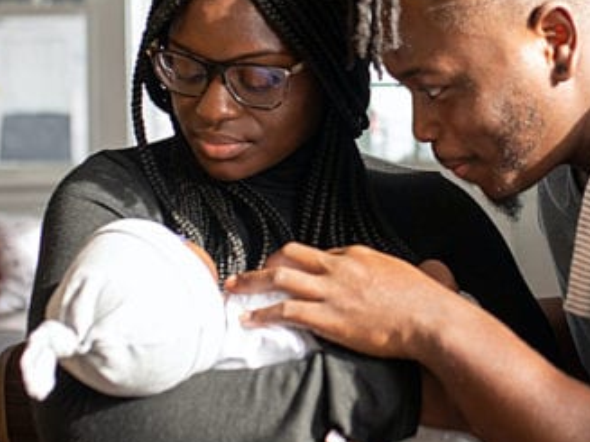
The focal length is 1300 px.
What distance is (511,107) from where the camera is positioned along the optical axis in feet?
3.57

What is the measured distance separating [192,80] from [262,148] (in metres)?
0.09

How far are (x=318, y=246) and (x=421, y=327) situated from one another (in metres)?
0.34

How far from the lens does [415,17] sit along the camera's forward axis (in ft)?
3.55

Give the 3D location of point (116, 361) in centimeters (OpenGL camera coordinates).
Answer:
(-13, -10, -94)

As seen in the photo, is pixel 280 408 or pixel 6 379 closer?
pixel 280 408

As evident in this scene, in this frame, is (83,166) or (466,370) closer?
(466,370)

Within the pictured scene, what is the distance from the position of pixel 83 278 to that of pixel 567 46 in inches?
17.6

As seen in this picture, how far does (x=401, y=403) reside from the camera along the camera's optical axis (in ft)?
3.38

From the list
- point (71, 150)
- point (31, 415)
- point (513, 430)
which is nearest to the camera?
point (513, 430)

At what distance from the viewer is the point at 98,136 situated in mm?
6262

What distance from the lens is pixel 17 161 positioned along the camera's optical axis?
21.3ft

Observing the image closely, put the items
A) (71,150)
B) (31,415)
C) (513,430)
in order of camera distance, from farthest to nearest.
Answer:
1. (71,150)
2. (31,415)
3. (513,430)

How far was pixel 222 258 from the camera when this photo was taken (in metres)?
1.28

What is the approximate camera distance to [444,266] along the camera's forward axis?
119 cm

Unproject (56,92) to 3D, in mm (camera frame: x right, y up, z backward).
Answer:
(-1134, 616, -6412)

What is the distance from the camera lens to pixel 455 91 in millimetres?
1089

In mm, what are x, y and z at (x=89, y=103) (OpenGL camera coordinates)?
(-964, 555, -6296)

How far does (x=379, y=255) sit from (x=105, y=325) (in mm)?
226

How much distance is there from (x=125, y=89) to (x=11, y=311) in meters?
1.35

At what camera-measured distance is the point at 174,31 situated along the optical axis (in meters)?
1.27

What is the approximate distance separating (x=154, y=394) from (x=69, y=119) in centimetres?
554

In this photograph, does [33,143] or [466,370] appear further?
[33,143]
